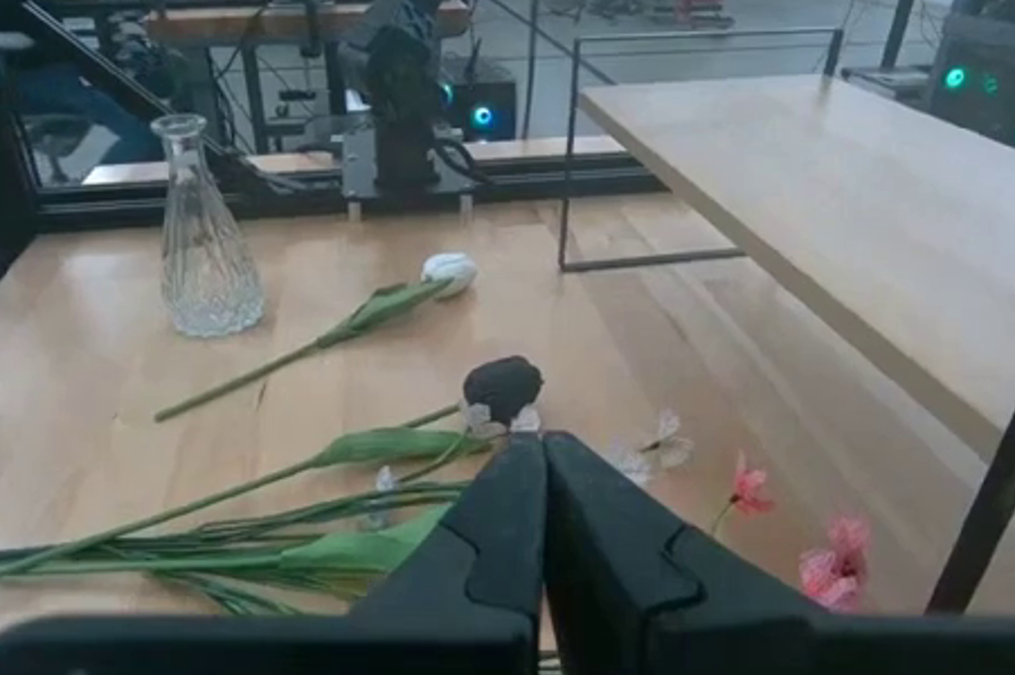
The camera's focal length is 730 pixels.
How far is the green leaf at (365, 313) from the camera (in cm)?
53.6
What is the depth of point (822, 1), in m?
4.044
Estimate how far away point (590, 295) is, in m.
0.567
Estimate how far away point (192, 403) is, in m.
0.453
